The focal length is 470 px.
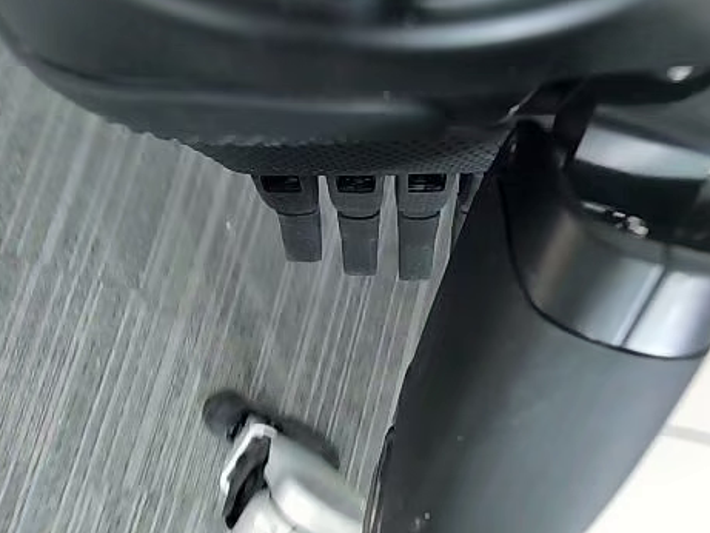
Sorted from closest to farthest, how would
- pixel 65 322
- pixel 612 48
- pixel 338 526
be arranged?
pixel 612 48 → pixel 338 526 → pixel 65 322

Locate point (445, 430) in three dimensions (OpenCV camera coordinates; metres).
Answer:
(0.013, 0.024, 0.067)

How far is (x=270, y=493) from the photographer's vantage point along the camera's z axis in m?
0.31

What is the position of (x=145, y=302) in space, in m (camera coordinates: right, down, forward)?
(-0.243, 0.042, 0.567)

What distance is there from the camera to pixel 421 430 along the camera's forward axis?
0.07 m

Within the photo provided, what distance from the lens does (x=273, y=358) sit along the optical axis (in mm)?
596

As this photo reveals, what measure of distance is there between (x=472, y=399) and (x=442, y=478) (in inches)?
0.61

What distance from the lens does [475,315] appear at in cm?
6.1

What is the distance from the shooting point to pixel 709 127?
0.187 ft

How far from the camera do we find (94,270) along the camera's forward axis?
556mm

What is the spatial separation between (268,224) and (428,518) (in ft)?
1.79

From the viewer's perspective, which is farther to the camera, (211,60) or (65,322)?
(65,322)

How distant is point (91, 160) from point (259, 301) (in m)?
0.25

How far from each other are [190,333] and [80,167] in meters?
0.23

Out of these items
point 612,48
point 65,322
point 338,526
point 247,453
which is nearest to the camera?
point 612,48

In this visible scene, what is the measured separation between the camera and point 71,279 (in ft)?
1.81

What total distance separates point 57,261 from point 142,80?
1.894ft

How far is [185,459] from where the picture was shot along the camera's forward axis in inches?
22.51

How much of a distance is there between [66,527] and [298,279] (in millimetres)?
369

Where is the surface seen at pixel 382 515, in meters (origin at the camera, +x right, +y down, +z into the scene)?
(0.005, 0.045, 0.084)

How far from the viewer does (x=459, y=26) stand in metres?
0.05

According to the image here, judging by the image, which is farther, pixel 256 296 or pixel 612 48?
pixel 256 296
